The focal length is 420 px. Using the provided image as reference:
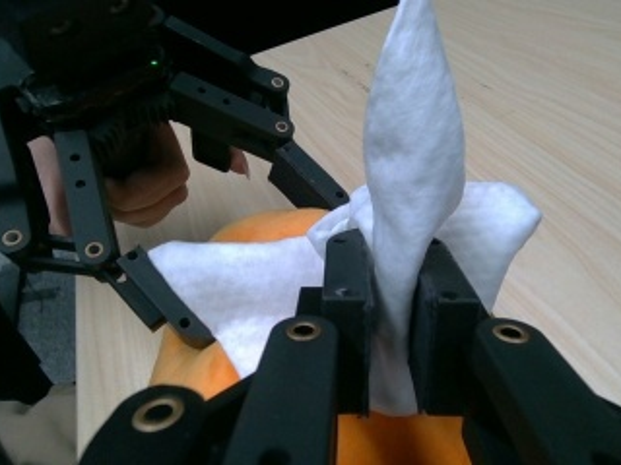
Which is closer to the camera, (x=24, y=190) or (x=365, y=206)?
(x=365, y=206)

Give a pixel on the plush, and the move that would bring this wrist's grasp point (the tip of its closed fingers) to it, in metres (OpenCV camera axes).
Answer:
[185, 372], offset (-0.049, 0.030, 0.001)

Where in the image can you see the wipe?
(408, 175)

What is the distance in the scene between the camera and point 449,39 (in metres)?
0.422

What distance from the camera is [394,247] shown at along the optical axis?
0.079m

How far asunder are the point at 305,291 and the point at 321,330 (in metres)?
0.021

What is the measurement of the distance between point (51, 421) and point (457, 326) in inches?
12.66

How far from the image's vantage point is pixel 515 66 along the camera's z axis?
1.182 feet

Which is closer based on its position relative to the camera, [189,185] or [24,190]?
[24,190]

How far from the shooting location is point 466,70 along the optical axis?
1.222ft

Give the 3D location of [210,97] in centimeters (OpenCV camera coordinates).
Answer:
(-3.8, -5.2, 16.5)

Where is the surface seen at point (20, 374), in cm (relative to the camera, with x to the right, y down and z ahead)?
(-27.6, 13.6, 42.0)

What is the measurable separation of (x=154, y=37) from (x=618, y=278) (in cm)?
23.9

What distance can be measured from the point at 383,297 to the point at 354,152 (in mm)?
246

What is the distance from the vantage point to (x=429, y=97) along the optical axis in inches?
2.68

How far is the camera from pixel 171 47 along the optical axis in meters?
0.175

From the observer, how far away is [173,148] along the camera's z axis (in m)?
0.206

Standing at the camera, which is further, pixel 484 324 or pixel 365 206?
pixel 365 206

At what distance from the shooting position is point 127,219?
0.209 meters
